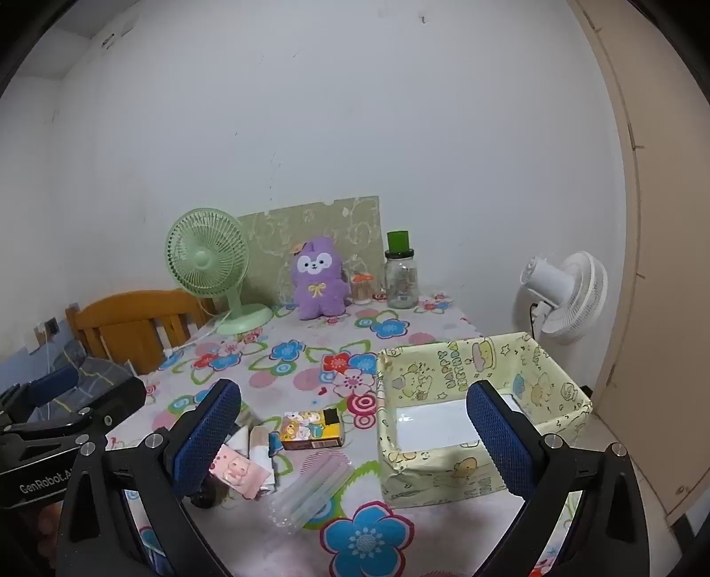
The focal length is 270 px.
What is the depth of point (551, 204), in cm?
69.8
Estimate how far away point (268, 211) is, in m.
0.732
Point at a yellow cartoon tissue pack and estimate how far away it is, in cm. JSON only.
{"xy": [309, 429], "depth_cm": 30.1}
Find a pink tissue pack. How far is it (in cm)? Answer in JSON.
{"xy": [230, 467], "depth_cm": 24.0}
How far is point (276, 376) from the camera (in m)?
0.460
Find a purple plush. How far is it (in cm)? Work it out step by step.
Position in the image: (316, 269)
Opposite edges: (293, 281), (342, 274)
Apparent size = √((342 - 293)² + (281 - 274)²) = 49 px
Real size ≈ 12.8 cm
Depth = focal length · real size / apparent size = 270 · 12.8 / 49 = 70.5 cm
